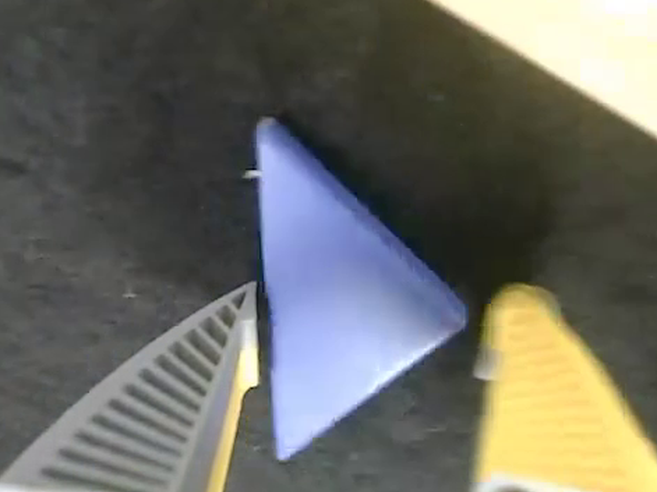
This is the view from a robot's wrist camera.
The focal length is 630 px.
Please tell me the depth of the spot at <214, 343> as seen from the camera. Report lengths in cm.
10.3

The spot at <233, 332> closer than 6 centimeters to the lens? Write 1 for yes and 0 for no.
0

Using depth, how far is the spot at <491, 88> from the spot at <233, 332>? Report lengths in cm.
5.6

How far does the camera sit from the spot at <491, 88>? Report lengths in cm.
9.6

